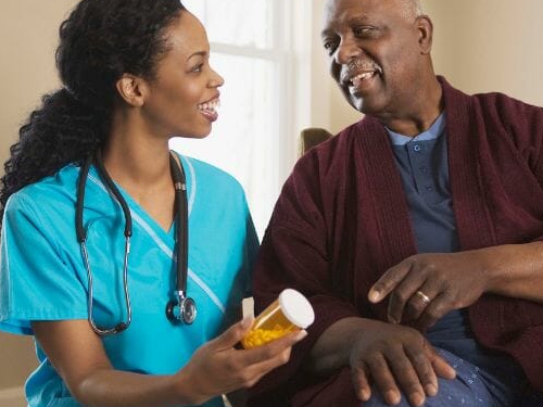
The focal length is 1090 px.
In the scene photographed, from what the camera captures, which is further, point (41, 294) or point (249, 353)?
point (41, 294)

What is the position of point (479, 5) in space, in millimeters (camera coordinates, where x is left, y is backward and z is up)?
(-972, -5093, 923)

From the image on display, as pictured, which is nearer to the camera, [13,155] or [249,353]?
[249,353]

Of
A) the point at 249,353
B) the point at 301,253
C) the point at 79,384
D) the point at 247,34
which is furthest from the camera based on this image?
the point at 247,34

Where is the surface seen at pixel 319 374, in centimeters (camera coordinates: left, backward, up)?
(-8, -178, -28)

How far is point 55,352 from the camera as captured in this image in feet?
5.42

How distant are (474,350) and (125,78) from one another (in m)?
0.74

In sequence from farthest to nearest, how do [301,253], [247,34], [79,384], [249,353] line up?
[247,34], [301,253], [79,384], [249,353]

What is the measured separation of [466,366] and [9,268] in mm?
749

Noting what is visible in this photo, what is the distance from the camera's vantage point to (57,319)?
164 centimetres

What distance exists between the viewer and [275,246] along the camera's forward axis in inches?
75.9

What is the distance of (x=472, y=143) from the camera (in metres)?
2.03

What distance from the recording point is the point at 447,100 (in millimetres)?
2100

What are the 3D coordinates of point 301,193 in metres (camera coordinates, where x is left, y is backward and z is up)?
(-0.06, -2.03, 0.02)

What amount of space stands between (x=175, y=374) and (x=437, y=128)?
34.2 inches

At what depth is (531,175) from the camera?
196 centimetres

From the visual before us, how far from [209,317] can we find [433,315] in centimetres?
38

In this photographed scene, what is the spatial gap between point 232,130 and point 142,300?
2.88 meters

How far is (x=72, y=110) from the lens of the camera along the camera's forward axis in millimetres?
1853

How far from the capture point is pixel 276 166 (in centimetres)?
477

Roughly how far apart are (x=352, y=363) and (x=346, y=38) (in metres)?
0.75

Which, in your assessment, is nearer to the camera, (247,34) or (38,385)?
(38,385)

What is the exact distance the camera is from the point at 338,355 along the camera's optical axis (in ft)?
5.67
